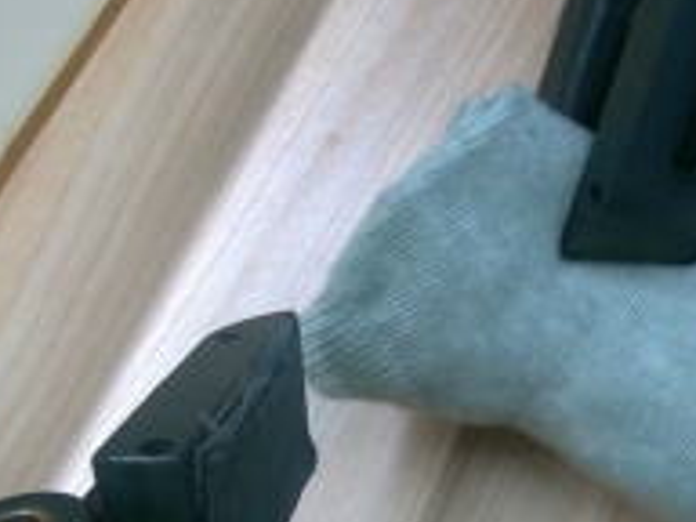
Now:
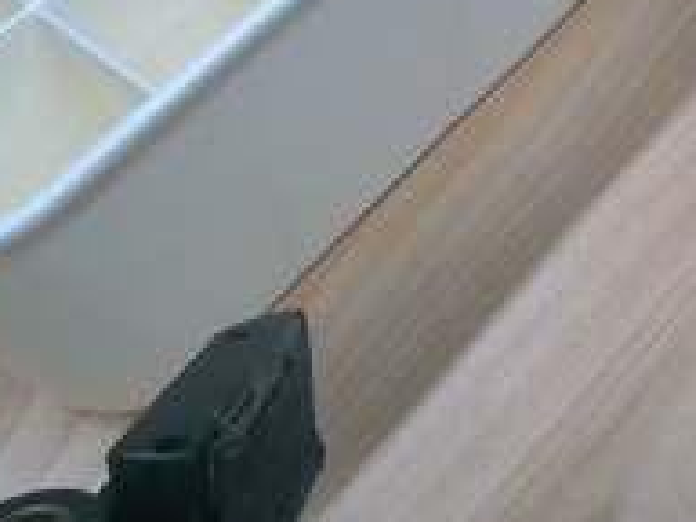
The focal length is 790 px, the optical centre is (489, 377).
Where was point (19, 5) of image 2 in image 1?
out of view
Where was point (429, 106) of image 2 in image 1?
out of view
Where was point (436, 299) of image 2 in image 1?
out of view
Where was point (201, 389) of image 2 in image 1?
on the gripper
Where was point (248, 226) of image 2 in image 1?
out of view
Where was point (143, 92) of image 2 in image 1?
out of view
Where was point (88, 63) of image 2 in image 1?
out of view
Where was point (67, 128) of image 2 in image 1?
out of view
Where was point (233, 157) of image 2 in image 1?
out of view
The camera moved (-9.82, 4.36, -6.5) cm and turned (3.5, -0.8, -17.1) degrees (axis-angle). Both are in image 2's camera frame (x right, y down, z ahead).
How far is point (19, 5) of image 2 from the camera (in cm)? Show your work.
In image 1: out of view, so can't triangulate
Estimated depth ≈ 16.0 cm
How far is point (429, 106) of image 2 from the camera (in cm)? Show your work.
In image 1: out of view, so can't triangulate
Estimated depth ≈ 18.6 cm
